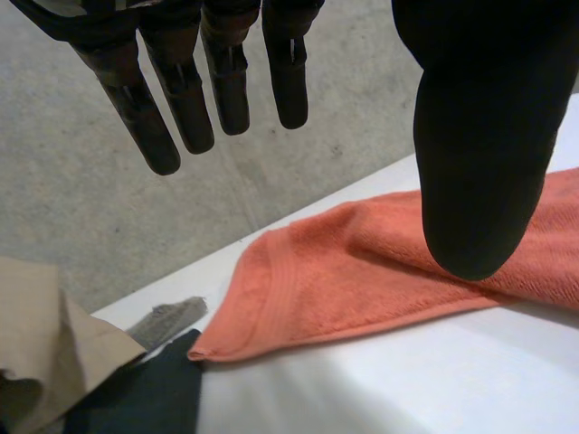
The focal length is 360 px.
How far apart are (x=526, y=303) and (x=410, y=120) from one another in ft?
2.11

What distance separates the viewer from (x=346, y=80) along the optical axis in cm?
70.3

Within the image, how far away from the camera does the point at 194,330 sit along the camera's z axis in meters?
0.30

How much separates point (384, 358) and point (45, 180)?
1.720 ft

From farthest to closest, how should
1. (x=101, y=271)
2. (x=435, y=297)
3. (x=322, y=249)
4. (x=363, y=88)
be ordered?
1. (x=363, y=88)
2. (x=101, y=271)
3. (x=322, y=249)
4. (x=435, y=297)

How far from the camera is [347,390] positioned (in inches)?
7.51

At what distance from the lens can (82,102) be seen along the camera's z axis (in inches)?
20.41

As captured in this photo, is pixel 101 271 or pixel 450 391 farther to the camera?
pixel 101 271

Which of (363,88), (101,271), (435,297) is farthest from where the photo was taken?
(363,88)

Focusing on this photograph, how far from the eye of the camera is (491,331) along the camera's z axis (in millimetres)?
193

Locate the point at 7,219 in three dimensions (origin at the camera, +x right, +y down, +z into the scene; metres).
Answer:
(-0.394, -0.001, 0.490)

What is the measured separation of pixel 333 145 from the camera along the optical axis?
70.1 centimetres

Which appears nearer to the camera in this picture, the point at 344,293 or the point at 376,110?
the point at 344,293

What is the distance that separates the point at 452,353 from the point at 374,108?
633 mm

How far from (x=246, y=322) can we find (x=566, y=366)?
0.675ft

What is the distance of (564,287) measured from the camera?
0.19 m

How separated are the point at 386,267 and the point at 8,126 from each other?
0.53 metres

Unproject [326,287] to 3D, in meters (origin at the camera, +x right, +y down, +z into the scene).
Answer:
(0.030, 0.056, 0.298)

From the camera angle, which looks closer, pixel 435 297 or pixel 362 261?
pixel 435 297

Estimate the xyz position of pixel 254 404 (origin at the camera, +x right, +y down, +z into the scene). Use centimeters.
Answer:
(-2.1, 10.9, 20.8)

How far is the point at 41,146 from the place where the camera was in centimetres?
50.1

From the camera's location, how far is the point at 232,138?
61.6 centimetres

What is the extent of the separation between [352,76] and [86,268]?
1.938ft
